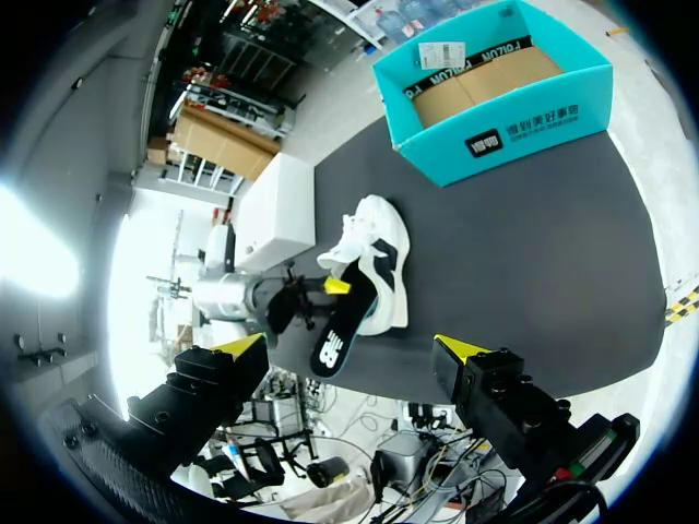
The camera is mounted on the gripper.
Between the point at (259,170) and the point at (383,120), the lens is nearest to the point at (383,120).
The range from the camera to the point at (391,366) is 43.9 cm.
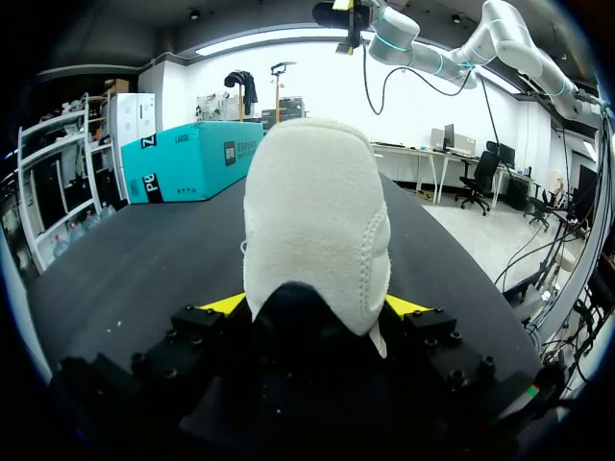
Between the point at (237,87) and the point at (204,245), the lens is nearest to the point at (204,245).
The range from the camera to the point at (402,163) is 301.6 cm.
